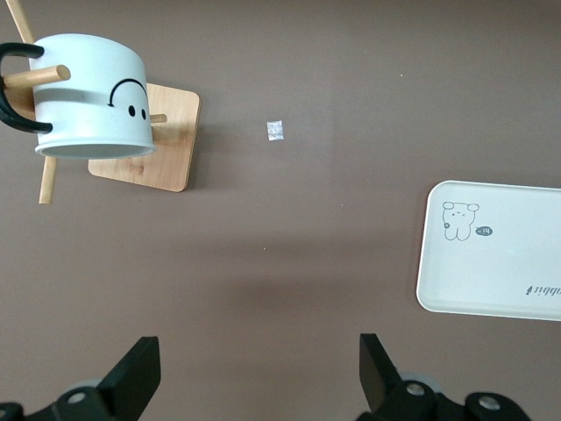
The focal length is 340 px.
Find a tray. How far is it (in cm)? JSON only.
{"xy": [492, 250], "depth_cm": 56.2}
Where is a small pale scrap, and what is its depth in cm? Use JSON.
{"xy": [273, 126], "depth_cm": 54.8}
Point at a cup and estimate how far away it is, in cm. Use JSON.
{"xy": [92, 116], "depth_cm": 26.7}
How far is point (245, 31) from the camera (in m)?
0.533
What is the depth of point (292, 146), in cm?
55.1
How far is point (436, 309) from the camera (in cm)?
57.0
